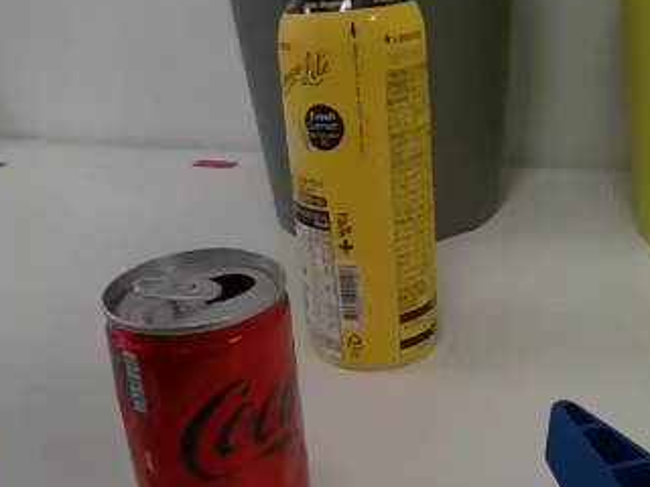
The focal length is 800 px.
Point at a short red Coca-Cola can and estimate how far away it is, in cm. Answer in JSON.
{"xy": [214, 435], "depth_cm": 21.4}
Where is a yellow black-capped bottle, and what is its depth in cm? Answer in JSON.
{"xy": [358, 141], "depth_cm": 32.9}
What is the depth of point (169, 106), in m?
0.79
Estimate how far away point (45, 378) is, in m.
0.40
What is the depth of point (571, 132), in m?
0.60
